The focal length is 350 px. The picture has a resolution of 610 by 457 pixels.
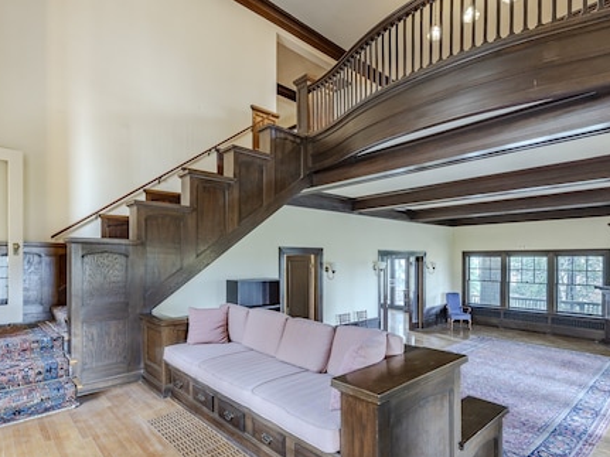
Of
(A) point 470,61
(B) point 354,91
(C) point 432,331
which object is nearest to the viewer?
(A) point 470,61

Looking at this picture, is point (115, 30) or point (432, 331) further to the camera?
point (432, 331)

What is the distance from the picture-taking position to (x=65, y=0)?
201 inches

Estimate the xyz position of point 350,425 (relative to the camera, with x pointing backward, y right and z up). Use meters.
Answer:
(-1.67, 0.23, -0.98)

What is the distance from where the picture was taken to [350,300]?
23.5 ft

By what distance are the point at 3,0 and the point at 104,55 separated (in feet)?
3.81

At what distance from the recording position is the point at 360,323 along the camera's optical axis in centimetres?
734

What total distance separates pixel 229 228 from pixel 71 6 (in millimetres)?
3691

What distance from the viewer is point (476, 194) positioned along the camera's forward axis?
5.28m

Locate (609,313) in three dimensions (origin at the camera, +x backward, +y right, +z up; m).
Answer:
(-6.90, 6.33, -1.77)

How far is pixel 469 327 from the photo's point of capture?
8.56 m

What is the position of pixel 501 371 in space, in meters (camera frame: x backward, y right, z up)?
(-5.30, 3.14, -2.28)

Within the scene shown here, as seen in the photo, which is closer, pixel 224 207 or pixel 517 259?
pixel 224 207

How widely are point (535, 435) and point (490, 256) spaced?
6.47 metres

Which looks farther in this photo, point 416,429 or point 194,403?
point 194,403

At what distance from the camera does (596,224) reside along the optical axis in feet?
24.2

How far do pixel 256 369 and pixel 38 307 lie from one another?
3.52 m

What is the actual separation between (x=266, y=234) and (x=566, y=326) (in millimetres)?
7146

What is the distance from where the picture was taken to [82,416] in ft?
9.97

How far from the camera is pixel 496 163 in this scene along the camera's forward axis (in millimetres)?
4250

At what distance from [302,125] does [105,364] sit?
375 centimetres

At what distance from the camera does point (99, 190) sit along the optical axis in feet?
16.5

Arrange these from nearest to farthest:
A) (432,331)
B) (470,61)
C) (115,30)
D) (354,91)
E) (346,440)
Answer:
(346,440) → (470,61) → (354,91) → (115,30) → (432,331)
